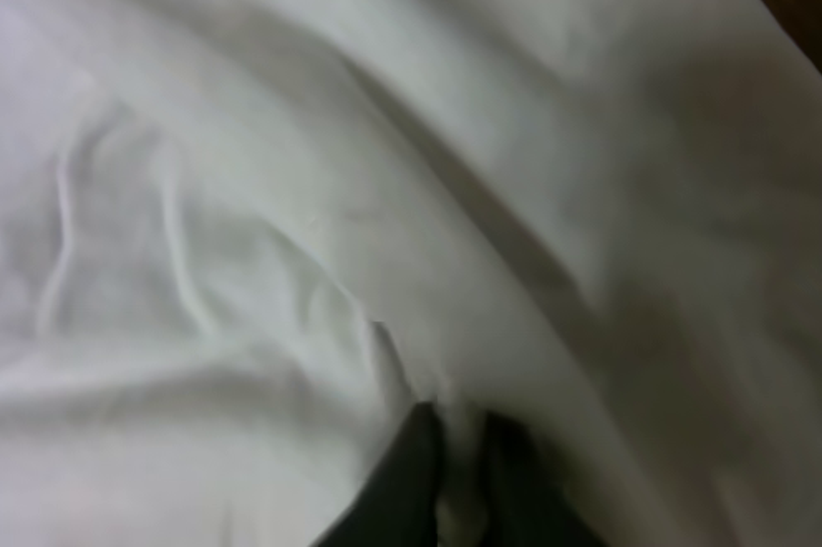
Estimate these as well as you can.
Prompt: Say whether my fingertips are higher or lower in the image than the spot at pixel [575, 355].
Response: lower

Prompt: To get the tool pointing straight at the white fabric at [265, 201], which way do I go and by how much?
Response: left 4.5 centimetres, up 2.8 centimetres

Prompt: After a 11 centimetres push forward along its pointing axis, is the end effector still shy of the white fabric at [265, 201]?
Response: no

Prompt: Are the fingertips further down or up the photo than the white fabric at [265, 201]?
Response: down

